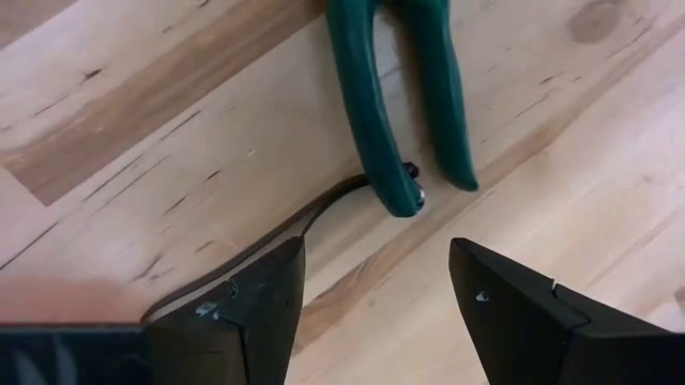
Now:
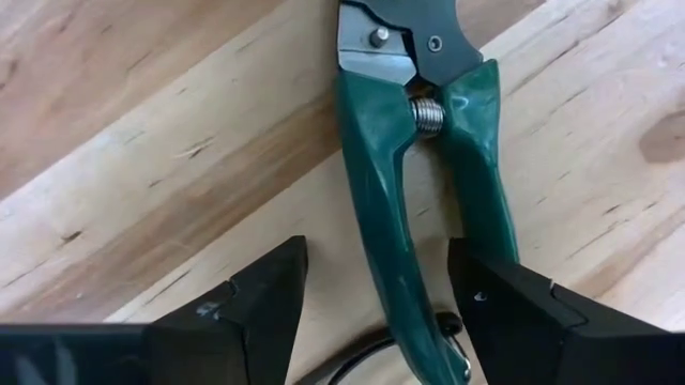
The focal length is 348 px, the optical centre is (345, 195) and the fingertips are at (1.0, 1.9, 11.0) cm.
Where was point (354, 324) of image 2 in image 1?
[338, 167]
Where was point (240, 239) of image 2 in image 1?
[243, 84]
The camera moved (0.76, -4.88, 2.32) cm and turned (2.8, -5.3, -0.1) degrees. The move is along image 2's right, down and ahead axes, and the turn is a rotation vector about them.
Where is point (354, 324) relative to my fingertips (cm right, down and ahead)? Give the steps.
Match in image 1: (338, 167)
Lens distortion: small
Corrected for the turn = (338, 167) rotated by (-2.8, 5.3, 0.1) degrees = (370, 184)
Disparity in y = 184 - 324 = -140 px
Pixels from centre = 184 - 195 = -11 px
Depth = (focal length * move down - pixels from centre * move ahead) / disparity = (348 * (-4.88) - (-11) * 2.32) / (-140) = (-1698.24 - (-25.52)) / (-140) = -1672.72 / (-140) = 11.9 cm
Right of the camera = (x - centre x) * depth / focal length = (354 - 345) * 11.9 / 348 = 0.3 cm
Down from the camera = (y - centre y) * depth / focal length = (324 - 195) * 11.9 / 348 = 4.4 cm
From the fingertips = (right, down, depth) - fingertips = (0.3, 4.4, 11.9) - (1.0, 1.9, 11.0) = (-0.7, 2.5, 0.9) cm
Between the fingers? no
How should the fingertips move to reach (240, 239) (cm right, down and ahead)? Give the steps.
Match in image 1: (243, 84)
Lens distortion: small
Corrected for the turn = (243, 84) rotated by (-2.8, 5.3, 0.1) degrees = (278, 105)
Disparity in y = 105 - 239 = -134 px
Pixels from centre = 105 - 195 = -90 px
Depth = (focal length * move down - pixels from centre * move ahead) / disparity = (348 * (-4.88) - (-90) * 2.32) / (-134) = (-1698.24 - (-208.8)) / (-134) = -1489.44 / (-134) = 11.1 cm
Right of the camera = (x - centre x) * depth / focal length = (240 - 345) * 11.1 / 348 = -3.3 cm
Down from the camera = (y - centre y) * depth / focal length = (239 - 195) * 11.1 / 348 = 1.4 cm
From the fingertips = (right, down, depth) - fingertips = (-3.3, 1.4, 11.1) - (1.0, 1.9, 11.0) = (-4.3, -0.5, 0.1) cm
Between the fingers? maybe
